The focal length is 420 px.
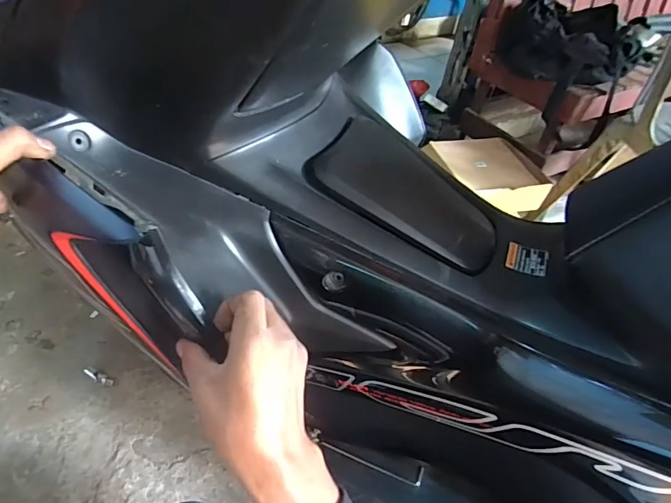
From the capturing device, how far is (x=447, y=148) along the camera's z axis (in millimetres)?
1330

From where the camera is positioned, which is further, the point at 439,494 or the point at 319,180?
the point at 439,494

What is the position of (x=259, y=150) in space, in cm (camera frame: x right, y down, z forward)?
(-7.5, -9.8, 40.4)

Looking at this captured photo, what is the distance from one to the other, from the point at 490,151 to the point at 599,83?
12.16 inches

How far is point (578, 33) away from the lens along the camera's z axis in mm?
1186

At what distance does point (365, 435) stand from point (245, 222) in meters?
0.404

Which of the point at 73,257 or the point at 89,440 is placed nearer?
the point at 73,257

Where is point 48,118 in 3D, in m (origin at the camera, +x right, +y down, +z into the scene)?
(-0.240, -0.112, 0.326)

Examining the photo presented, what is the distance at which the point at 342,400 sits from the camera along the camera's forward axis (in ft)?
2.121

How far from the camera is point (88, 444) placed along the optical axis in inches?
30.88

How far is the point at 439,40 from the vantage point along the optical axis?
2182 millimetres

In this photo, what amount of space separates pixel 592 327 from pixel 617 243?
0.262ft

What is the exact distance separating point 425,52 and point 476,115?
0.805 metres

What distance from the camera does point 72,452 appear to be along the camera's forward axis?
76.7cm

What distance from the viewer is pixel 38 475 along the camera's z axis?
731 millimetres

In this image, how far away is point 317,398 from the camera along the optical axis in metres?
0.651

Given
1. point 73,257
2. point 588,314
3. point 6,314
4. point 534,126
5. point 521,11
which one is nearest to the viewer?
point 73,257

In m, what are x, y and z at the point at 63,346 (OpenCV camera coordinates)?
(-0.633, 0.221, 0.912)

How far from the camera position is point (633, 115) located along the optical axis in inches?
43.26

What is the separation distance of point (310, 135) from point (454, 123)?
3.904 feet

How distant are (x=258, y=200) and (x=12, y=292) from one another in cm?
98.0

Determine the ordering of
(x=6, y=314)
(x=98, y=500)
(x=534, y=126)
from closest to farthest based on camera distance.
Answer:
(x=98, y=500) → (x=6, y=314) → (x=534, y=126)

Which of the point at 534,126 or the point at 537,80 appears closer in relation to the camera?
the point at 537,80
